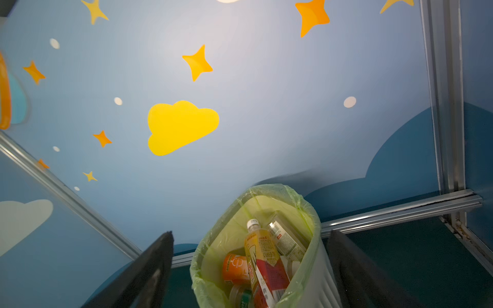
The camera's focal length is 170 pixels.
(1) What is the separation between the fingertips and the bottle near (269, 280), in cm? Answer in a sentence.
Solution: The gap between the jaw tips and the bottle near (269, 280) is about 29.3 cm.
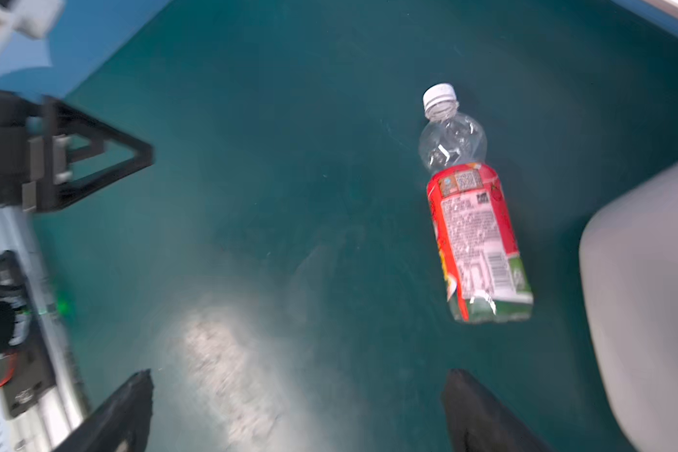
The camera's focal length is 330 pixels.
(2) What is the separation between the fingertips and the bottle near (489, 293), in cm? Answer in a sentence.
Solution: The gap between the jaw tips and the bottle near (489, 293) is about 22.2 cm.
